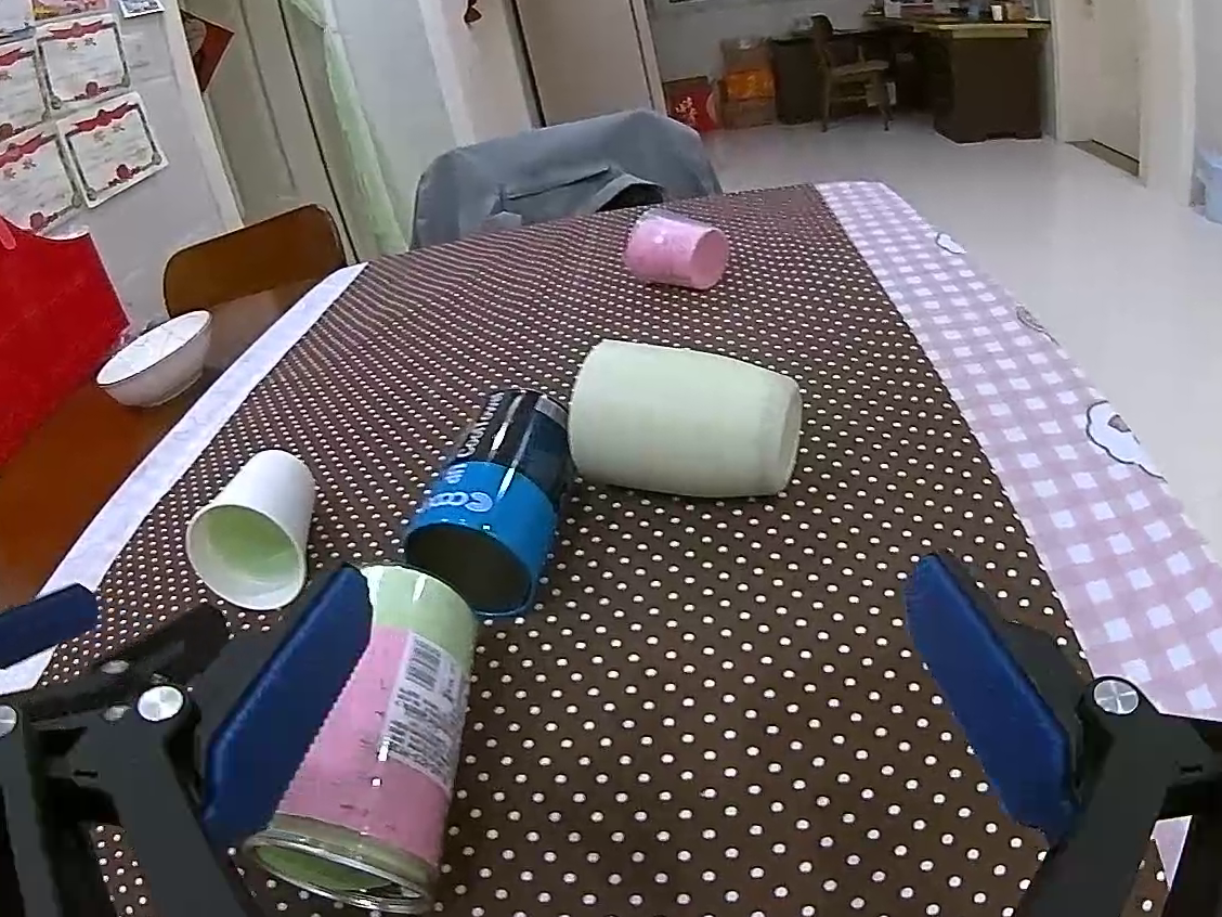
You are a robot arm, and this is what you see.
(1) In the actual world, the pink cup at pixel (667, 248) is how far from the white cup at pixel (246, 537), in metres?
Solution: 0.391 metres or so.
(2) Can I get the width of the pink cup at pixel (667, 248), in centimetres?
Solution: Roughly 5.6 centimetres.
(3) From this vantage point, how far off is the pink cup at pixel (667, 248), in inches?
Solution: Roughly 21.9 inches.
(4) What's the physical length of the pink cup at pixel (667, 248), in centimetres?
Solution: It comes to about 8.8 centimetres.
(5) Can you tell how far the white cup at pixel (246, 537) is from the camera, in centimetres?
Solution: Estimated at 33.3 centimetres.
